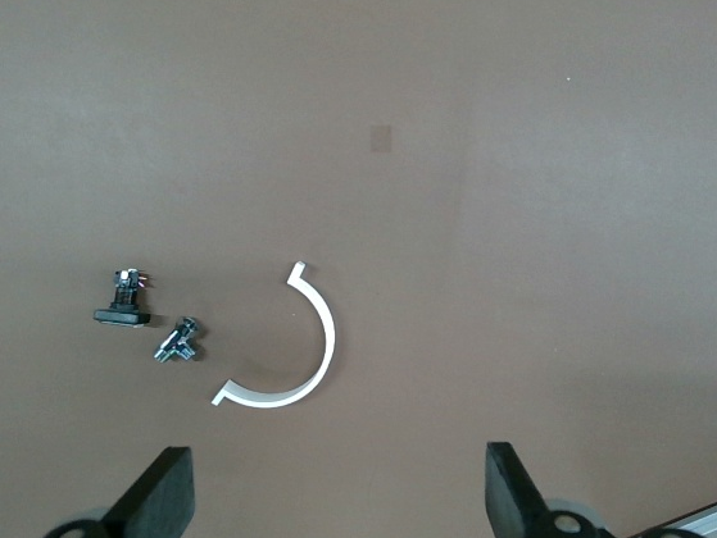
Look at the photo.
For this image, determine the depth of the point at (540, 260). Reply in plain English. The point at (540, 260) sits about 55.8 cm away.
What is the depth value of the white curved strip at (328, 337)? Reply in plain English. Roughly 57.2 cm.
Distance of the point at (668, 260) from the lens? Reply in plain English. 54.9 cm.
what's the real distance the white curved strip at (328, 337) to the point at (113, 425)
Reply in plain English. It's about 29.2 cm.
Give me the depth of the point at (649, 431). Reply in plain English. It's roughly 57.3 cm from the lens.
